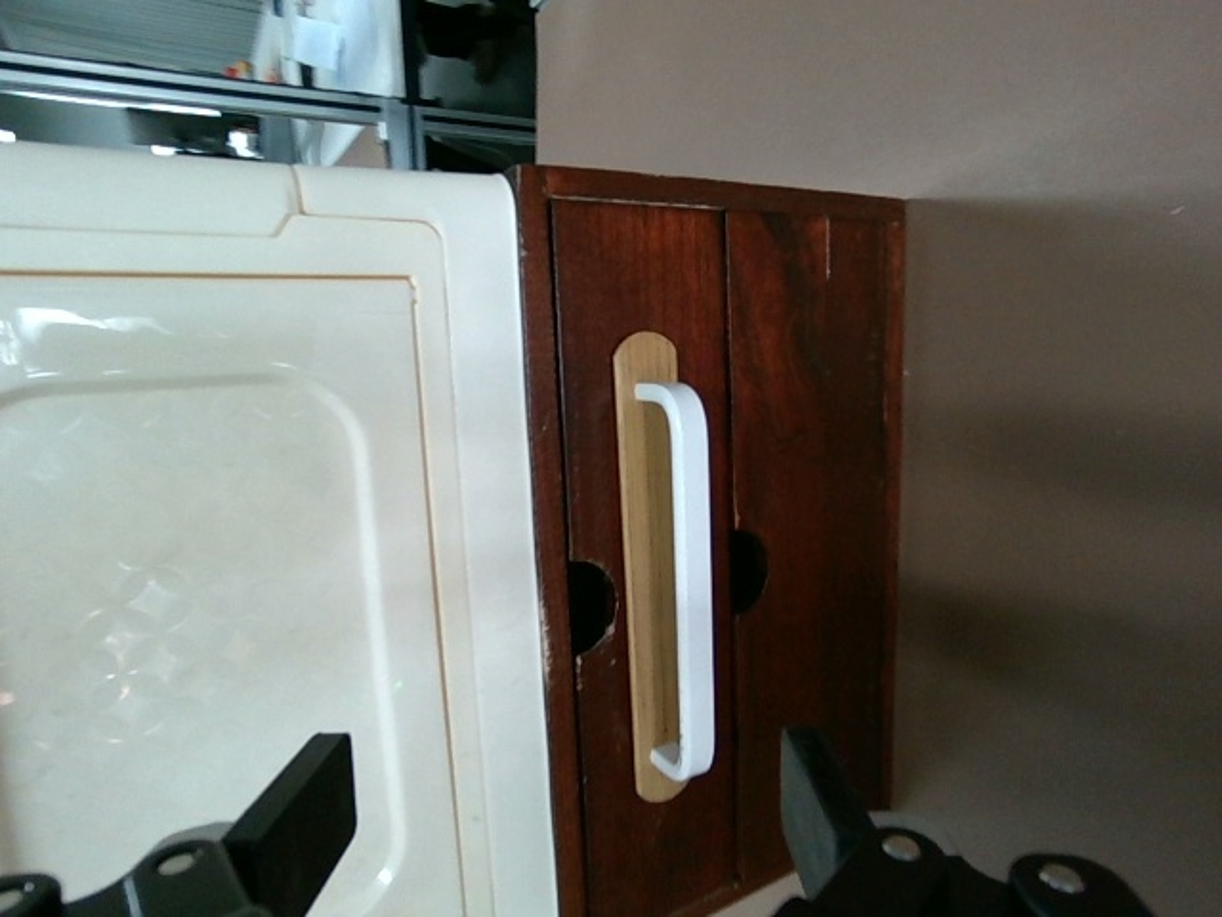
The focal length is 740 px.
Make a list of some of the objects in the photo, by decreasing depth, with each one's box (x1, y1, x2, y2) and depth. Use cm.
- dark brown wooden cabinet: [516, 168, 903, 917]; 33.5 cm
- white handle: [634, 382, 716, 781]; 30.8 cm
- white plastic drawer cabinet: [0, 143, 556, 917]; 24.5 cm

